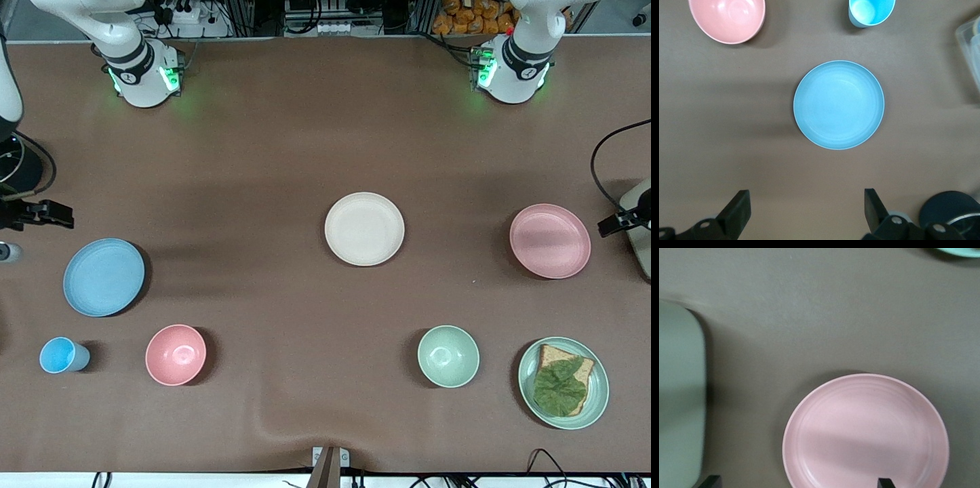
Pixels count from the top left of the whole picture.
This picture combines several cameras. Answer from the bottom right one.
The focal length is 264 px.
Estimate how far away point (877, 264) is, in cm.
29.7
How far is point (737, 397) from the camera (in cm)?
34.2
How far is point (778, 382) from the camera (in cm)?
33.4
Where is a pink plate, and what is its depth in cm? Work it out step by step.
Pixel: (865, 448)
Endpoints: (790, 482), (939, 416)
Size in pixels = sqrt((939 - 790)^2 + (482 - 416)^2) = 163 px
Real size ≈ 20.1 cm
Distance = focal length * real size / size in pixels = 264 * 20.1 / 163 = 32.6 cm
